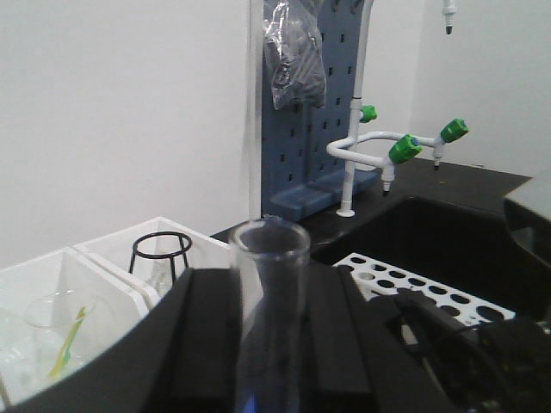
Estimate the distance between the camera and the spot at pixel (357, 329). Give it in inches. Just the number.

3.6

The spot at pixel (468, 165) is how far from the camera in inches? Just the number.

59.1

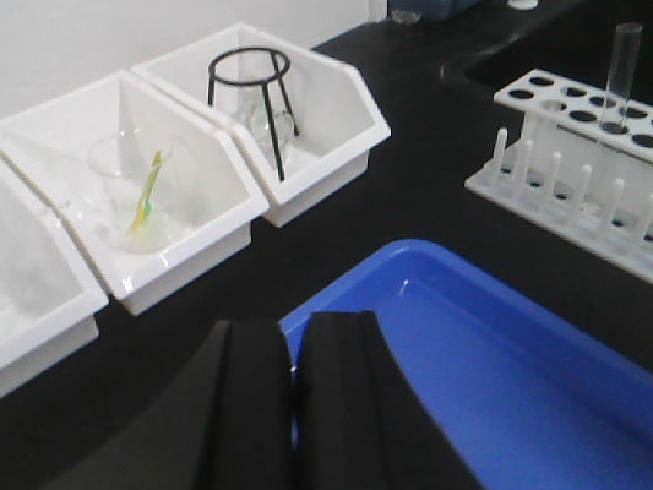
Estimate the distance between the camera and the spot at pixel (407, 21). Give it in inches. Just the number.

36.2

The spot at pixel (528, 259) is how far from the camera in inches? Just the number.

21.8

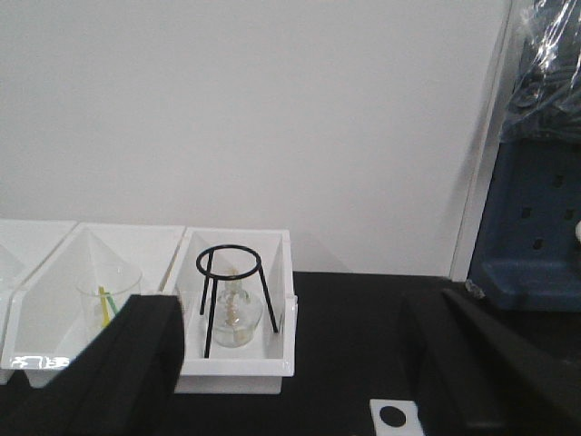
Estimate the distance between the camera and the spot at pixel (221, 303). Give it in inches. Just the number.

22.7

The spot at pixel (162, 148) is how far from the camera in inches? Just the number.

27.3

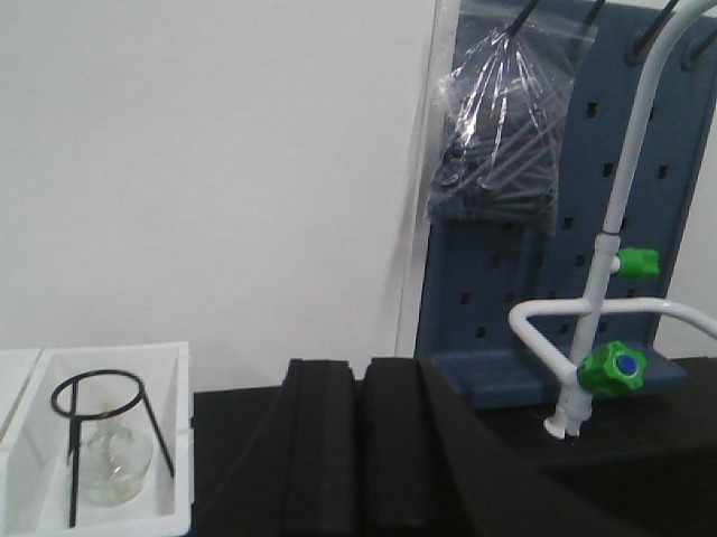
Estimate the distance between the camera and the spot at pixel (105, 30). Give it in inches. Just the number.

23.1

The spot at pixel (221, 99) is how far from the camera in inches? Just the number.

25.2

